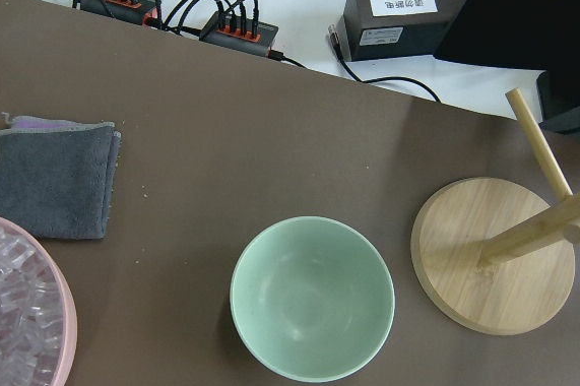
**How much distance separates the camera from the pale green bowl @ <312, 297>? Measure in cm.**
42.8

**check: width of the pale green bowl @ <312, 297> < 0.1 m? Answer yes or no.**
No.

